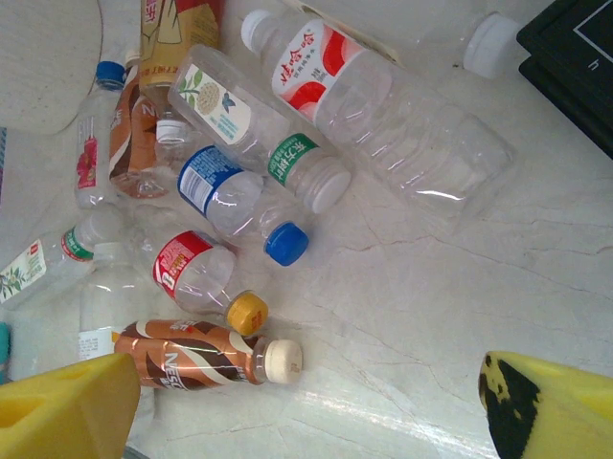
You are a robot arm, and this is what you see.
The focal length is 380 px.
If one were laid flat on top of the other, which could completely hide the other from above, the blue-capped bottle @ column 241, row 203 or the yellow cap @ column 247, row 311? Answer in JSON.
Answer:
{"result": "the blue-capped bottle"}
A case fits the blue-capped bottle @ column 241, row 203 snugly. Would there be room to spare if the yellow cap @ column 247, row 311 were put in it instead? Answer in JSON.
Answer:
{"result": "yes"}
